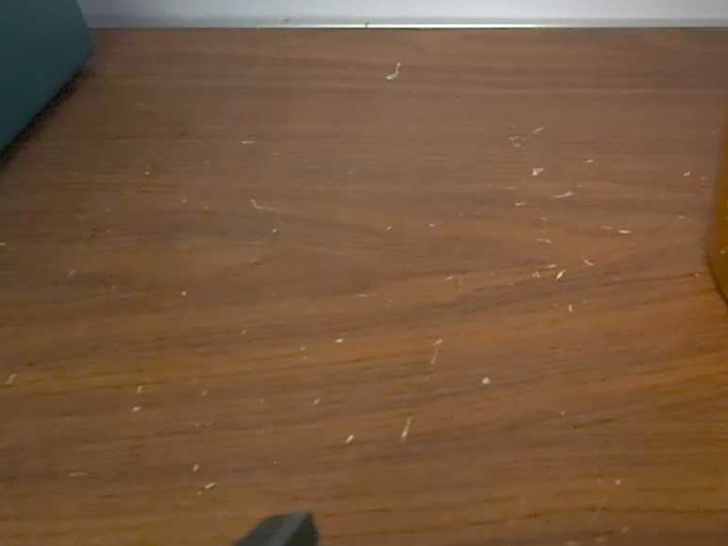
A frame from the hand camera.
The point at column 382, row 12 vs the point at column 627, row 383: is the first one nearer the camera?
No.
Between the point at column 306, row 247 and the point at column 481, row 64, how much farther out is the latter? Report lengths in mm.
104
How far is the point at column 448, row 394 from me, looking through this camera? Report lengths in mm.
237
